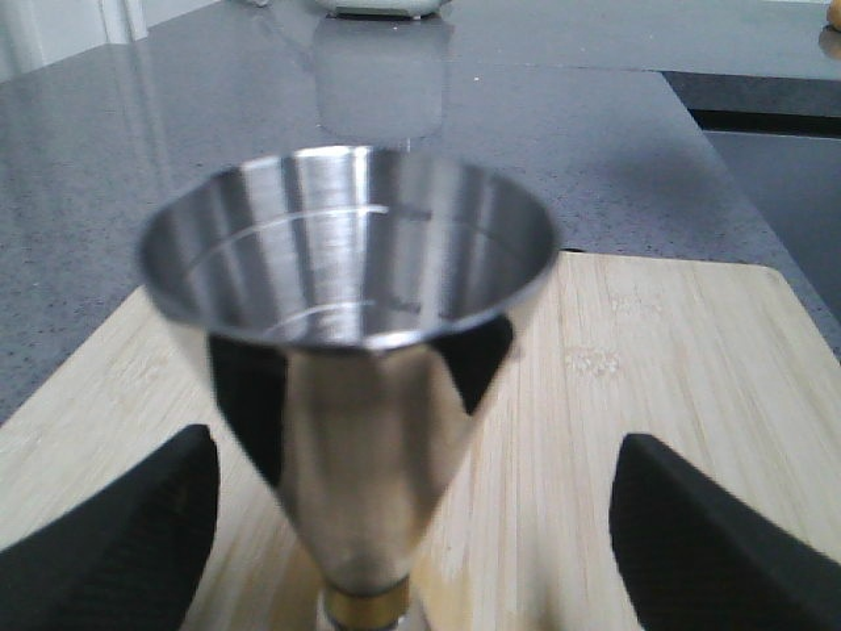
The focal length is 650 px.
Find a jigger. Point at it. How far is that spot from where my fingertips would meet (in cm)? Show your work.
Where the fingertips would meet: pixel (419, 473), depth ≈ 11.6 cm
Jigger: pixel (346, 289), depth ≈ 9.9 cm
Ahead = object depth - fingertip depth = 9.9 - 11.6 = -1.7 cm
Right of the fingertips ≈ -1.1 cm
Down from the fingertips ≈ -3.3 cm
Total distance = √(ahead² + right² + down²) = √((-1.7)² + (-1.1)² + (-3.3)²) = 3.9 cm
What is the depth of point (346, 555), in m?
0.084
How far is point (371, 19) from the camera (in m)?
0.914
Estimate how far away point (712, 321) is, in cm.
26.1
